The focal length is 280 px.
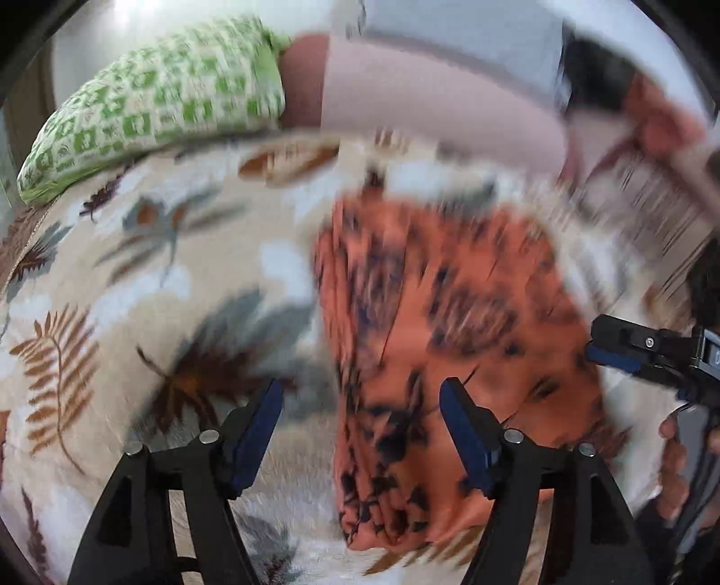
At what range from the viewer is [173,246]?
22.0cm

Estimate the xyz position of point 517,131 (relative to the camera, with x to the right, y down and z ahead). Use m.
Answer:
(0.366, -0.411, 0.463)

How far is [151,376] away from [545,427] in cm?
27.2

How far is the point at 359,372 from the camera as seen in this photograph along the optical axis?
149 millimetres

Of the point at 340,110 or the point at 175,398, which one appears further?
the point at 340,110

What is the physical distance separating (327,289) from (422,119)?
1.512 ft

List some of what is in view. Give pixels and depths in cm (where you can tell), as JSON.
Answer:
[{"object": "green patterned pillow", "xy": [158, 104]}, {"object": "leaf-patterned blanket", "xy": [135, 279], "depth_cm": 19.0}, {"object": "pink bolster", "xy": [428, 113], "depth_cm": 43.4}]

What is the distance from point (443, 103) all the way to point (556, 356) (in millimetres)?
515

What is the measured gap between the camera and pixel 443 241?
220mm

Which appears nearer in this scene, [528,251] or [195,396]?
[195,396]

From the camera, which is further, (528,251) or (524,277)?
(528,251)

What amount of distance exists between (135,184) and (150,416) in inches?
12.61

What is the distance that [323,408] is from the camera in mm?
171

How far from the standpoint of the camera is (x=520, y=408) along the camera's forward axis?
0.145 m

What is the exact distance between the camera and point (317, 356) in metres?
0.192

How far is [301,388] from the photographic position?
0.176m

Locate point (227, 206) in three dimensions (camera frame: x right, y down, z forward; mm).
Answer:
(-145, -114, 266)

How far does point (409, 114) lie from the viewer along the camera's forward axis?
43.5cm
